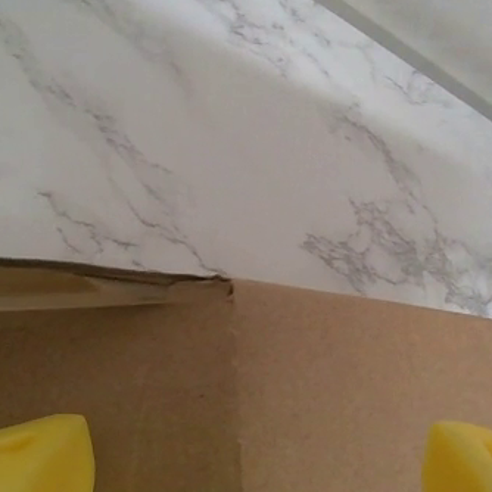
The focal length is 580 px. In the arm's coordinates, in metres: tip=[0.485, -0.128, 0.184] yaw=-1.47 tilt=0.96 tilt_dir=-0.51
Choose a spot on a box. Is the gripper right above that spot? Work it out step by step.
Box: at (261, 414)
Going straight down, the gripper lands at: (239, 445)
Offset right in the image: about 0.005 m
Offset up in the image: about 0.004 m
Image right, in the arm's axes = (cos(yaw), sin(yaw)) = (cos(-1.47), sin(-1.47)) = (0.101, -0.995)
Image up, in the arm's axes = (-sin(yaw), cos(yaw)) = (0.995, 0.101)
Move = offset right * image right + offset up * image up = 0.005 * (0.101, -0.995) + 0.004 * (0.995, 0.101) = (0.004, -0.005) m
Target = tip + move = (0.485, -0.128) + (0.004, -0.005) = (0.489, -0.133) m
Length of the move = sqrt(0.004^2 + (-0.005)^2) = 0.006 m
Lined up (within 0.02 m)? 0.006 < 0.02, so yes
